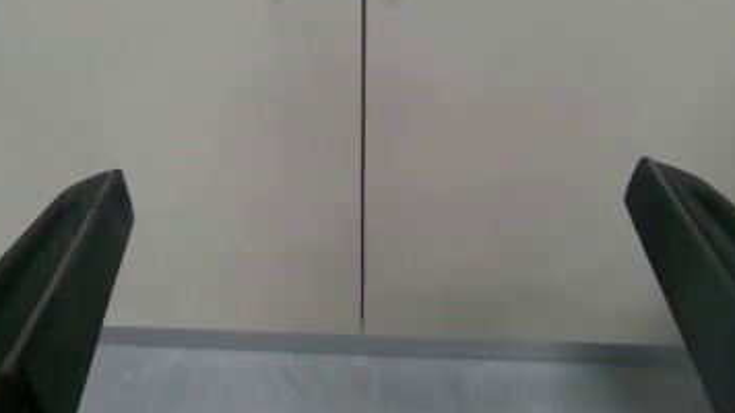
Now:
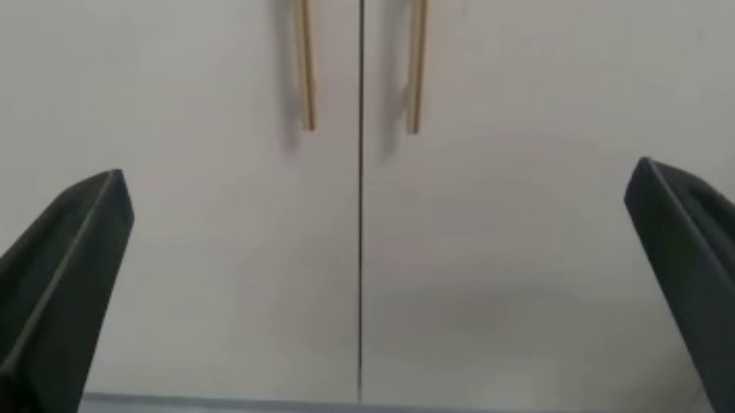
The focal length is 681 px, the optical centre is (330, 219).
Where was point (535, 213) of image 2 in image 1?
[570, 76]
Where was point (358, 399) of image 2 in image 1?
[360, 331]
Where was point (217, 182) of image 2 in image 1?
[194, 39]
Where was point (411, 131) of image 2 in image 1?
out of view
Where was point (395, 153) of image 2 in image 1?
out of view
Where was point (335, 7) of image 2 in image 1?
out of view
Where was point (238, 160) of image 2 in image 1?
[217, 6]
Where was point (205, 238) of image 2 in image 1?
[182, 117]
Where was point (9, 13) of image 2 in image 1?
out of view
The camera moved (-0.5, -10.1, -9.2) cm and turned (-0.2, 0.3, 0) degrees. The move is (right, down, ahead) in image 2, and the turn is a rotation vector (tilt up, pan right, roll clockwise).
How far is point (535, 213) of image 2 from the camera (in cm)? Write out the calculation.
Match in image 1: (570, 76)
Lens distortion: small
With the camera's turn undone = (570, 76) rotated by (0.2, -0.3, 0) degrees = (566, 74)
Shift in y = 74 - 213 = -139 px
Pixels from centre = 74 - 219 = -145 px
Depth = (focal length * move down - pixels from centre * move ahead) / shift = (681 * (-10.1) - (-145) * (-9.2)) / (-139) = (-6878.1 - 1334) / (-139) = -8212.1 / (-139) = 59.1 cm
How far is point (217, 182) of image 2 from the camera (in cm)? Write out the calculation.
Match in image 1: (194, 39)
Lens distortion: small
With the camera's turn undone = (194, 39) rotated by (0.2, -0.3, 0) degrees = (190, 36)
Shift in y = 36 - 182 = -146 px
Pixels from centre = 36 - 219 = -183 px
Depth = (focal length * move down - pixels from centre * move ahead) / shift = (681 * (-10.1) - (-183) * (-9.2)) / (-146) = (-6878.1 - 1683.6) / (-146) = -8561.7 / (-146) = 58.6 cm
